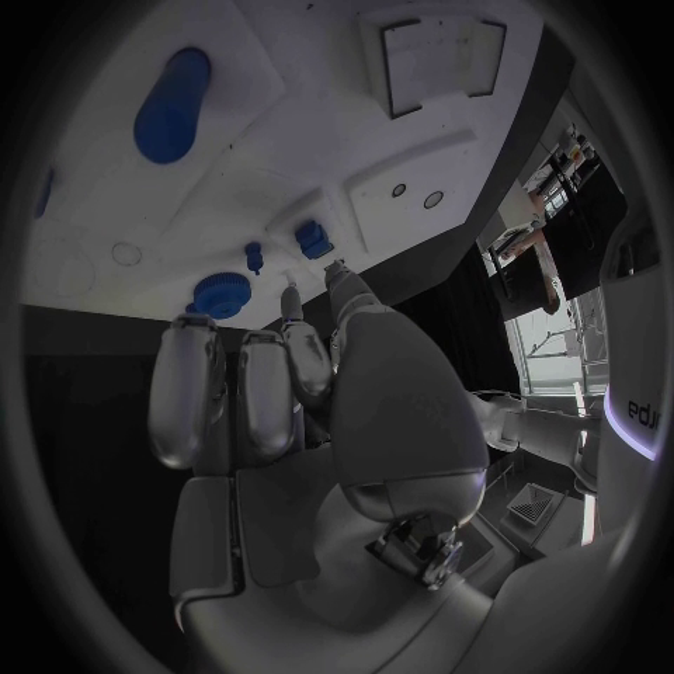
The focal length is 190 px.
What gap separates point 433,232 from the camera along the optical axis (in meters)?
0.227

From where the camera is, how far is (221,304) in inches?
6.50

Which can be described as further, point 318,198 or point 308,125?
point 318,198

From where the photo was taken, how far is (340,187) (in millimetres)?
124

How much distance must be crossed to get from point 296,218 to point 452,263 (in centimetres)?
44.5

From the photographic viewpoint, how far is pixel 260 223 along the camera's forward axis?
127 millimetres

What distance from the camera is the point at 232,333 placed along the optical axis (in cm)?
30.9

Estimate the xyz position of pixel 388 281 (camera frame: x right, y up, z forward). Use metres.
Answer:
(0.115, 0.092, 0.378)

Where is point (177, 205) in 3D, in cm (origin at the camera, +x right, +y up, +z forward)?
(-8.1, 5.5, 6.9)

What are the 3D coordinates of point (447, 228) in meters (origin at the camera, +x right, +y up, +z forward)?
(0.165, 0.126, 0.228)

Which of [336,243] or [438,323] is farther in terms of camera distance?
[438,323]

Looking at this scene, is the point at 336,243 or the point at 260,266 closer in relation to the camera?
the point at 260,266

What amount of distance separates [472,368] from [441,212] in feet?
4.745

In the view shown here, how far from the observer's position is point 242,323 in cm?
28.2

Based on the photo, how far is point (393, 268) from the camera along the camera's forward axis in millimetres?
319

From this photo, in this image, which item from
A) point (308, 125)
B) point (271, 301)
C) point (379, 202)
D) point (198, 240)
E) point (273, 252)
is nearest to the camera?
point (308, 125)

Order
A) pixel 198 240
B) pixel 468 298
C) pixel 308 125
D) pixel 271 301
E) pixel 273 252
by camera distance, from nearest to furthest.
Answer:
pixel 308 125 < pixel 198 240 < pixel 273 252 < pixel 271 301 < pixel 468 298

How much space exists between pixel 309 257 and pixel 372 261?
133 millimetres

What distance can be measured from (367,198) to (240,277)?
0.131 m

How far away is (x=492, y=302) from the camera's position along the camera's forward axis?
1152 millimetres

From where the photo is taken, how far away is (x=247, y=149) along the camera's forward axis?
0.075 m

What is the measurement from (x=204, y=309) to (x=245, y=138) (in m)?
0.144

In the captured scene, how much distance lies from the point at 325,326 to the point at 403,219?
37.2 cm
